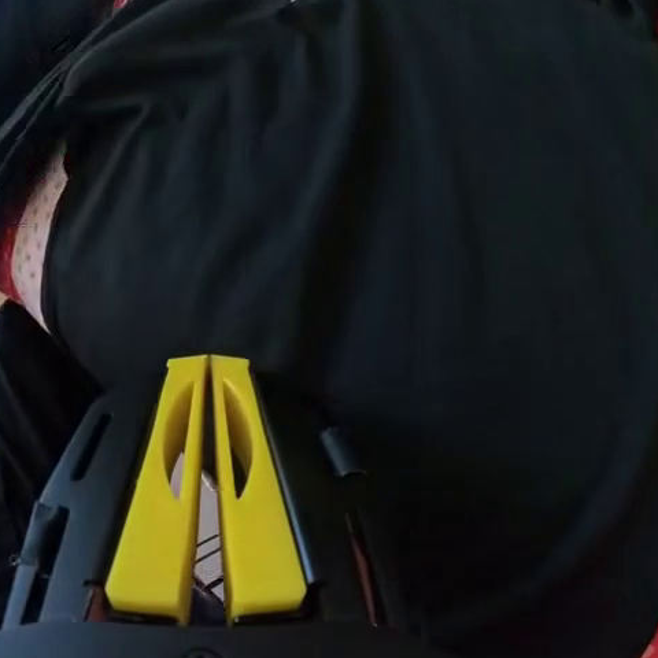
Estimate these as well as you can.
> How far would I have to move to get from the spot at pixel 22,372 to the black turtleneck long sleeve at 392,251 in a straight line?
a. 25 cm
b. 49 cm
b
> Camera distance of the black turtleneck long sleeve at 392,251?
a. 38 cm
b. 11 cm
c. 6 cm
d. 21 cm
d
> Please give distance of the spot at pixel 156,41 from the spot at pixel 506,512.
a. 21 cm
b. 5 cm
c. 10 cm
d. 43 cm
d
